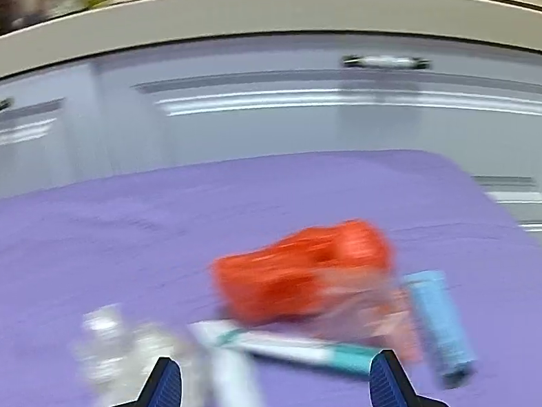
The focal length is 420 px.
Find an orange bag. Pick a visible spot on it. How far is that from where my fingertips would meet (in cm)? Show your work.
Where the fingertips would meet: at (274, 370), depth: about 13.1 cm
Orange bag: at (277, 281), depth: about 20.8 cm
Ahead = object depth - fingertip depth = 20.8 - 13.1 = 7.7 cm
Right of the fingertips: about 0.2 cm
Down from the fingertips: about -2.5 cm
Straight-line distance = sqrt(ahead^2 + right^2 + down^2) = sqrt(7.7^2 + 0.2^2 + (-2.5)^2) = 8.1 cm
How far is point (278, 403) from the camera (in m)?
0.196
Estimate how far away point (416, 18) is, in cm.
45.7
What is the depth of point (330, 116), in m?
0.560
